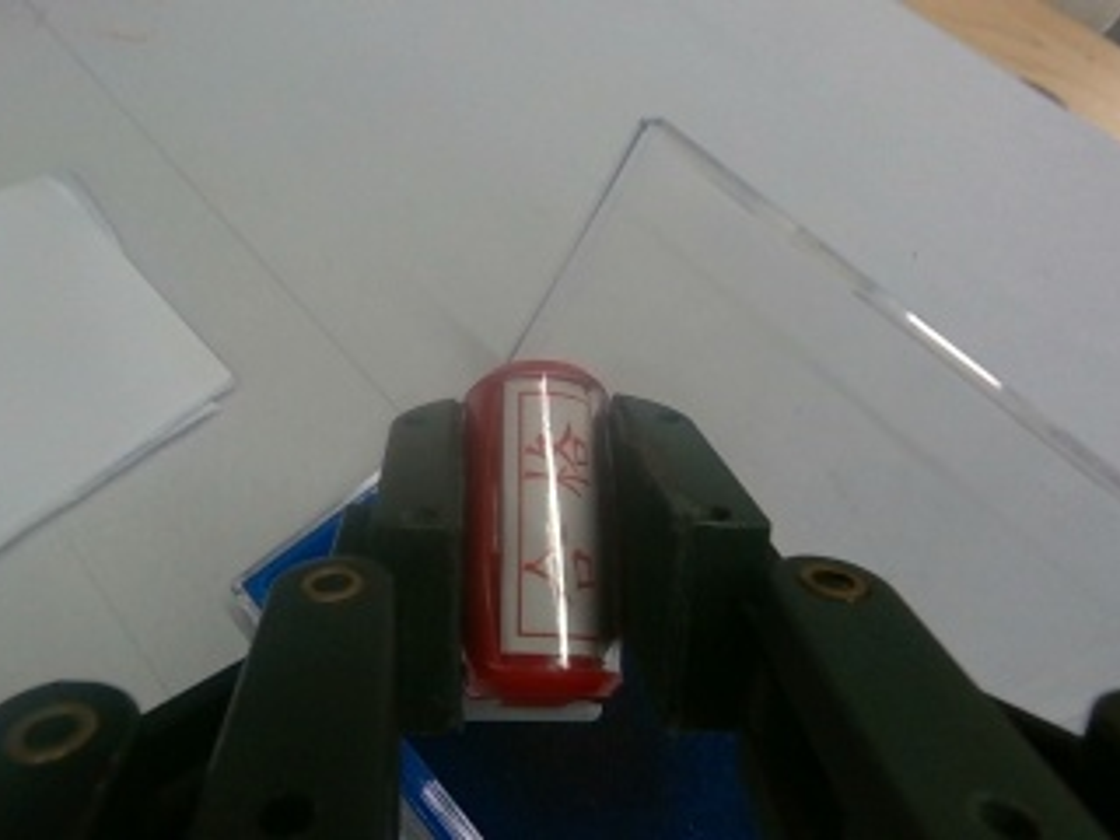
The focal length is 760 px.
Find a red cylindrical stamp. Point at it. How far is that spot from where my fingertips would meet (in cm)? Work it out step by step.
Where the fingertips would meet: pixel (527, 477), depth ≈ 11.2 cm
Red cylindrical stamp: pixel (533, 407), depth ≈ 10.3 cm
Ahead = object depth − fingertip depth = 10.3 − 11.2 = -0.9 cm
Right of the fingertips ≈ 0.0 cm
Down from the fingertips ≈ -1.0 cm
Distance = √(ahead² + right² + down²) = √((-0.9)² + 0.0² + (-1.0)²) = 1.3 cm
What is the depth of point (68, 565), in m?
0.193
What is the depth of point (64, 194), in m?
0.248
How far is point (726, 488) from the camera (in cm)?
8.3
